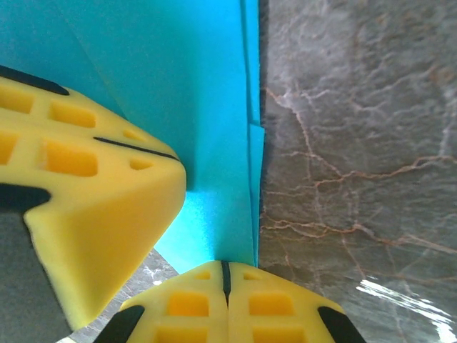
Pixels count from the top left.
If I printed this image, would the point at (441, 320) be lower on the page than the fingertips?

yes

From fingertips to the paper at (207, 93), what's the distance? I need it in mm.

62

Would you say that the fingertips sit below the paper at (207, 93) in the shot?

yes

